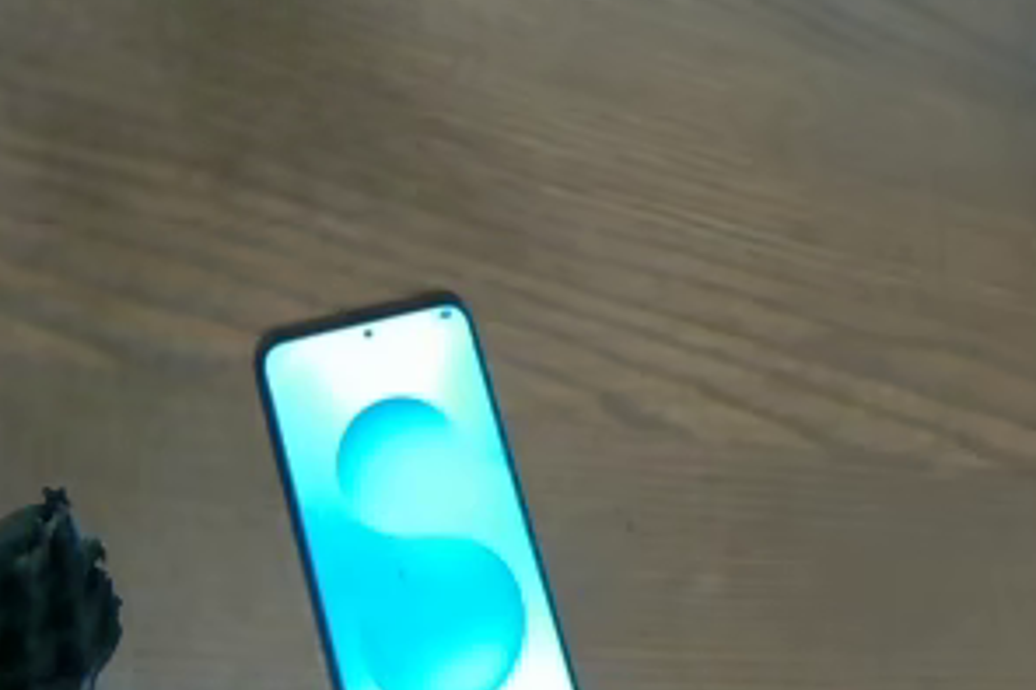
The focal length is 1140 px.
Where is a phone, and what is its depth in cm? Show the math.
Pixel: (425, 579)
Endpoints: (311, 585), (531, 527)
Apparent size = sqrt((531 - 311)^2 + (585 - 527)^2) = 228 px
Actual size: about 7.4 cm
Distance = focal length * actual size / apparent size = 1140 * 7.4 / 228 = 37.0 cm
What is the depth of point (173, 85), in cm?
39.0
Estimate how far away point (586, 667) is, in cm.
39.2
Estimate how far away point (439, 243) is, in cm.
41.9
